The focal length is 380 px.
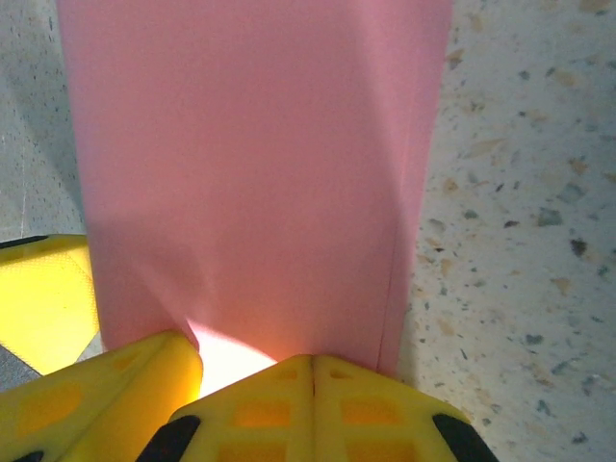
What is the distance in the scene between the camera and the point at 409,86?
0.213 ft

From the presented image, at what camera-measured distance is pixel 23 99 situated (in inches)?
8.54

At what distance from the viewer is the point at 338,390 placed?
0.236 ft

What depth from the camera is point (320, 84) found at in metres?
0.073

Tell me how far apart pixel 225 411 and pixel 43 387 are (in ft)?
0.131

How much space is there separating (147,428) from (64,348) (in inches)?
3.63

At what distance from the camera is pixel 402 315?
76 millimetres

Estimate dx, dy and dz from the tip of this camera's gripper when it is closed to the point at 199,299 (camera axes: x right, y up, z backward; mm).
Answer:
(-31, 17, -8)

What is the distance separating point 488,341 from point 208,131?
7.4cm

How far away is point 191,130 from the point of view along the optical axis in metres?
0.091

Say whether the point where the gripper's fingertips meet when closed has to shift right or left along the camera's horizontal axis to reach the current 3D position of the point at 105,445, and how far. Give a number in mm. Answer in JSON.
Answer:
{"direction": "left", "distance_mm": 38}

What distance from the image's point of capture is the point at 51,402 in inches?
2.85

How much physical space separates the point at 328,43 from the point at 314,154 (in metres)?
0.021

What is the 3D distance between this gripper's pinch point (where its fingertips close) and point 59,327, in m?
0.107

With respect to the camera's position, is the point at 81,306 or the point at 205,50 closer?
the point at 205,50

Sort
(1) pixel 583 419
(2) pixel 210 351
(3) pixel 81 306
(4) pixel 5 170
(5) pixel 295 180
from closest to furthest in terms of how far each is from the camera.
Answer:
(1) pixel 583 419, (5) pixel 295 180, (2) pixel 210 351, (3) pixel 81 306, (4) pixel 5 170

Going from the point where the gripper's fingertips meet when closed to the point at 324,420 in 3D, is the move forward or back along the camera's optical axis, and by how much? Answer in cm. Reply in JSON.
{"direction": "back", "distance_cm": 3.1}

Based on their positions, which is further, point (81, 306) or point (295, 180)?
point (81, 306)

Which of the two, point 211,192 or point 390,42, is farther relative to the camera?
point 211,192

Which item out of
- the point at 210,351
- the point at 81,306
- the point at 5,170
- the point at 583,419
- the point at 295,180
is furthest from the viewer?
the point at 5,170

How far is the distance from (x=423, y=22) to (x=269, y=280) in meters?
0.061

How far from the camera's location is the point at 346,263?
3.10 inches

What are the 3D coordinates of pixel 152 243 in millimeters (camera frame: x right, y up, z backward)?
(-44, -3, -105)

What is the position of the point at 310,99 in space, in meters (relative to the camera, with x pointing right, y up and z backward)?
(0.000, 0.027, -0.075)

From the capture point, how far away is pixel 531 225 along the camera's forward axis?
0.058 metres

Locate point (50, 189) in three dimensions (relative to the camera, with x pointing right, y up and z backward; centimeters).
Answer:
(-14.9, 2.6, -21.4)

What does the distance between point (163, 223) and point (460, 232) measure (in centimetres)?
7.5
